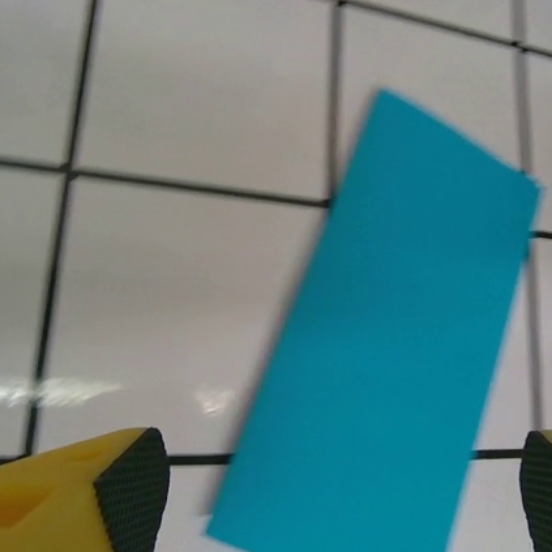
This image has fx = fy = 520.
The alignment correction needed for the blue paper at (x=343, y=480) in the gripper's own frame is 0.1 cm to the right and 8.9 cm down.
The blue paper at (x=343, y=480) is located 11.4 cm from the end effector's fingertips.
